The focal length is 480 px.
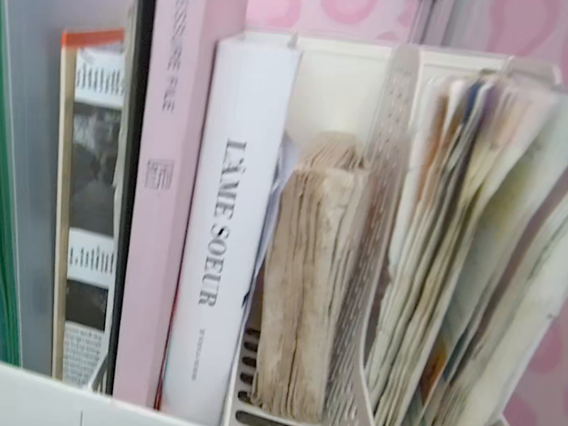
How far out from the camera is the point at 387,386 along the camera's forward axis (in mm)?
344

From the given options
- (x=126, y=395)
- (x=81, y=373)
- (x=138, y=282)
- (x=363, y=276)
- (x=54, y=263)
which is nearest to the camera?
(x=138, y=282)

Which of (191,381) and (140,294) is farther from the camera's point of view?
(191,381)

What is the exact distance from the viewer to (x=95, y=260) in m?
0.294

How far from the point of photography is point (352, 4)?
20.70 inches

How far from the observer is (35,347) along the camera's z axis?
0.282m

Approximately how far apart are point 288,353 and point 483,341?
0.422ft

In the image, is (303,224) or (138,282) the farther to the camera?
(303,224)

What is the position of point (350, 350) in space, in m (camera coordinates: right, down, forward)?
(0.043, 0.096, 0.386)

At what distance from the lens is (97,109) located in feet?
0.857

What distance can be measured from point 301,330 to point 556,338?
18.6 centimetres

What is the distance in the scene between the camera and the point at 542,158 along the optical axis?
0.292 metres

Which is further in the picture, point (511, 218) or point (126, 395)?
point (511, 218)

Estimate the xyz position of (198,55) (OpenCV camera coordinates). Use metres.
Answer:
(-0.038, -0.065, 0.212)

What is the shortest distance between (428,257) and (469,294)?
0.092ft

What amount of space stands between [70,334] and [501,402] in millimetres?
270

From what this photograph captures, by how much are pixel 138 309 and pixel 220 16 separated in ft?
0.488

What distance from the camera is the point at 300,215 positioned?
1.155ft

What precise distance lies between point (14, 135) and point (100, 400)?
145 mm

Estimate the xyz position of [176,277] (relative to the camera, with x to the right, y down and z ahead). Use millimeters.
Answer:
(-66, 37, 290)

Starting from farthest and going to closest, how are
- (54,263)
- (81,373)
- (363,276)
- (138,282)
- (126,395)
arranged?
(363,276)
(81,373)
(54,263)
(126,395)
(138,282)

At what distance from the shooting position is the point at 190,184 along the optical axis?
0.267 metres

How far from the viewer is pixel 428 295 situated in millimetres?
321
